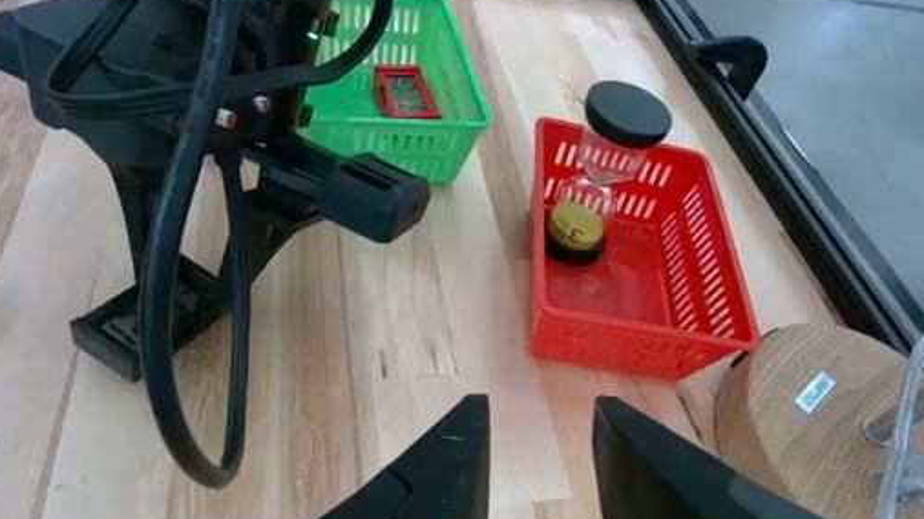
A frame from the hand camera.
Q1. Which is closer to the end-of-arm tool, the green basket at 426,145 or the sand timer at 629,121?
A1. the sand timer

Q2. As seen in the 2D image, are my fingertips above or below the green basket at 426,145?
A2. below

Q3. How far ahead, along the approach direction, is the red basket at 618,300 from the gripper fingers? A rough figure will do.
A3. 25 cm

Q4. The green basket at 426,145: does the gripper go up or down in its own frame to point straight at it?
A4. up

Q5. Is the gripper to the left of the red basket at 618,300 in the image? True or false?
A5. true

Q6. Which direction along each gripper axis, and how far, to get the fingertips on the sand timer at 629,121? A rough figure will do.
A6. right 6 cm, up 4 cm, forward 22 cm

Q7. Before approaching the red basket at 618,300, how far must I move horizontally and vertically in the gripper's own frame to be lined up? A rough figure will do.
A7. right 7 cm, down 6 cm

